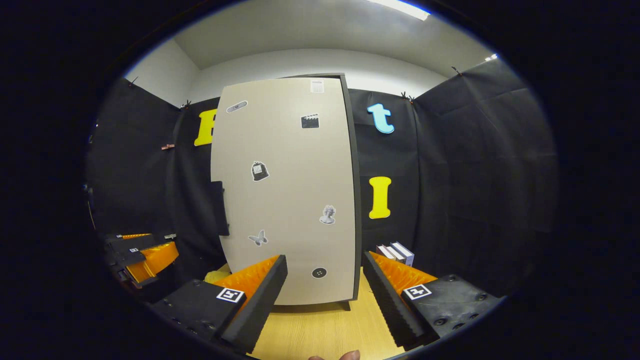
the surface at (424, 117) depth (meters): 0.772
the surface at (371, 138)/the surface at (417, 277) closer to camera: surface at (417, 277)
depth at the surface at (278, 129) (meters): 0.314
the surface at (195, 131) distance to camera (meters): 0.697
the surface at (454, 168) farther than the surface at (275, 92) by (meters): 0.289
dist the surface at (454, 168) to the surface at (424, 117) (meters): 0.425
